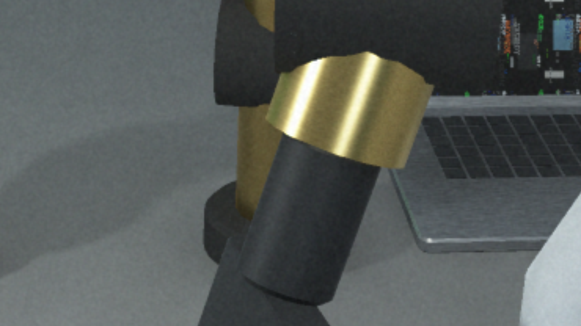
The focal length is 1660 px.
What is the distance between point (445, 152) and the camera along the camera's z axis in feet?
4.375

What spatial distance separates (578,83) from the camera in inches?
56.19

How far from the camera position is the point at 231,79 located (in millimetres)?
1109

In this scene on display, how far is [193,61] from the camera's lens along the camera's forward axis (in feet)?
4.949

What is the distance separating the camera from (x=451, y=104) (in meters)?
1.414

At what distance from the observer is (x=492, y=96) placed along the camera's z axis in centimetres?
141.9
